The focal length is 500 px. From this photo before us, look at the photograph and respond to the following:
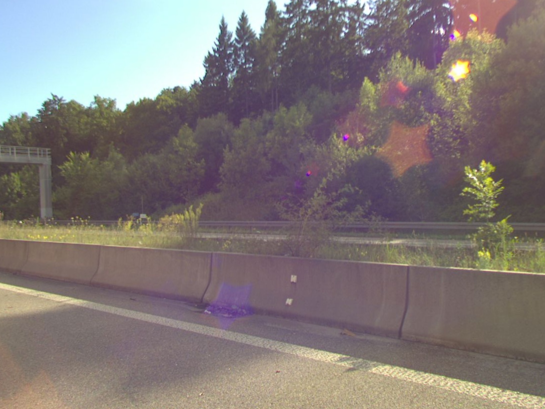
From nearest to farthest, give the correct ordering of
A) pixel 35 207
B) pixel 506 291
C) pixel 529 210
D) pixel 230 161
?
1. pixel 506 291
2. pixel 529 210
3. pixel 230 161
4. pixel 35 207

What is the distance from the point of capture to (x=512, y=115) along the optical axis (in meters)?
24.0

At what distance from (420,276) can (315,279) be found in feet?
4.98

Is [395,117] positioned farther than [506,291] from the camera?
Yes

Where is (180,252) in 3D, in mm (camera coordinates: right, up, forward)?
(-1624, -825, 8755)

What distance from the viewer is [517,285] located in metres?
5.20

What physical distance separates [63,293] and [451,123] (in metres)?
28.3

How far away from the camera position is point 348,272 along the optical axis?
6.52 m

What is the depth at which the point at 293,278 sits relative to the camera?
7.07 m

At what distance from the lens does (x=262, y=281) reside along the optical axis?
7.45 m

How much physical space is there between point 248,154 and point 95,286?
3024 centimetres

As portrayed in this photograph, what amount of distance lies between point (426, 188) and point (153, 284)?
25.0m

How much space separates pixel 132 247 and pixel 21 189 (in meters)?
61.7

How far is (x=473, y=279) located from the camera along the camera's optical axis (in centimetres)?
552

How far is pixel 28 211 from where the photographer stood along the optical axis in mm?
63725

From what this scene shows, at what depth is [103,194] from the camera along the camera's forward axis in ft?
165

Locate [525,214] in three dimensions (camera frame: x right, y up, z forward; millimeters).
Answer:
(12593, -462, 25121)

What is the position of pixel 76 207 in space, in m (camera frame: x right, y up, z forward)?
(-22.08, -0.33, 55.62)

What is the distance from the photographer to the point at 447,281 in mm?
5691

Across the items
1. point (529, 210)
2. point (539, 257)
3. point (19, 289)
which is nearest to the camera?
point (539, 257)

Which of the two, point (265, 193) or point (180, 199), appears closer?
point (265, 193)

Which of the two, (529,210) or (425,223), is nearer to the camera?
(529,210)

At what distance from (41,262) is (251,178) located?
28816 millimetres
